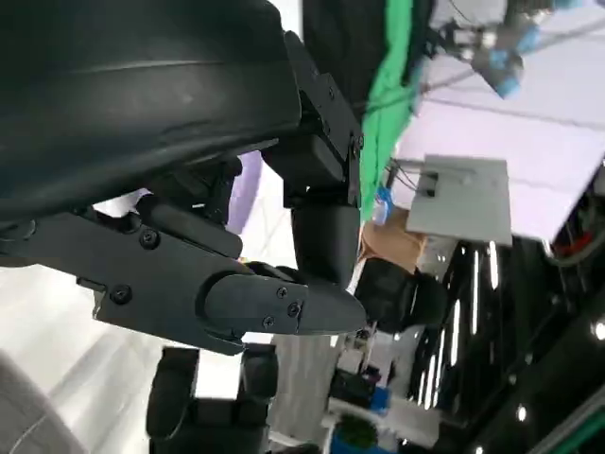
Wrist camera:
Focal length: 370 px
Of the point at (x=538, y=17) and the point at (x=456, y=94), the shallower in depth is the point at (x=538, y=17).
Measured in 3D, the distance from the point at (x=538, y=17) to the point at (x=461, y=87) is 3.2 feet.
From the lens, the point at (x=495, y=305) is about 16.8 feet away.
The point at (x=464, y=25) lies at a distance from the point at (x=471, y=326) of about 16.8 feet.
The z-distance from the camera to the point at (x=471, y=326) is 17.6 feet.
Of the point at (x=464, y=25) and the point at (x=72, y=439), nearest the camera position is the point at (x=72, y=439).
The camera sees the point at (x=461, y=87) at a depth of 6.3 feet.
